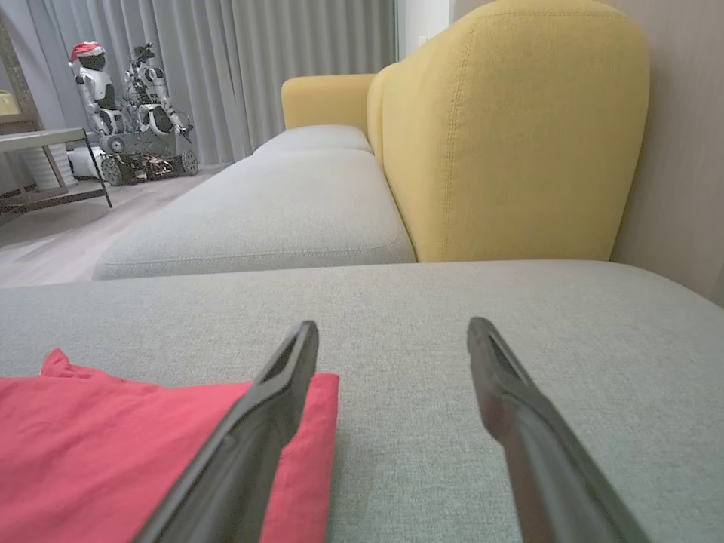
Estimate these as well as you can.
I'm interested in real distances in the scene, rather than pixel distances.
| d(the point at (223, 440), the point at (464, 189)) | 52.7 cm. |
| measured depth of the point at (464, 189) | 54.3 cm. |
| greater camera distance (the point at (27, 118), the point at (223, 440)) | The point at (27, 118). |
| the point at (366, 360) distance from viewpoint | 27.6 cm. |
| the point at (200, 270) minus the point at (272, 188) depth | -26.3 cm. |
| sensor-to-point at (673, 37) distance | 48.0 cm. |
